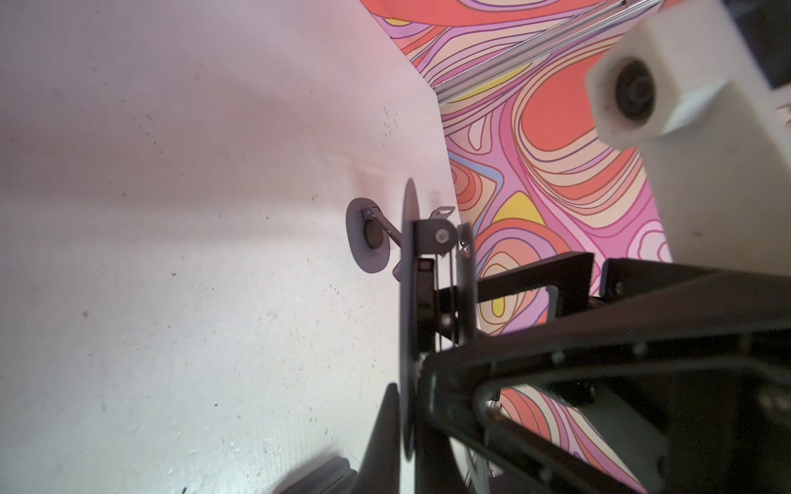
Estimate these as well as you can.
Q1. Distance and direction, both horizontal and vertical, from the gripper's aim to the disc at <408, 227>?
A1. You point straight at the disc at <408, 227> after moving 4 mm right and 51 mm up.

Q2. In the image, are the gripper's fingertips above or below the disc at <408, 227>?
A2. In the image, the gripper's fingertips are below the disc at <408, 227>.

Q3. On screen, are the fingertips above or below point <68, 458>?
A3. The fingertips appear above point <68, 458> in the photo.

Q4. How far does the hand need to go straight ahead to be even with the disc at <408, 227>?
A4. Looking down the gripper's axis, the fingertips are behind the disc at <408, 227> by 22 mm.

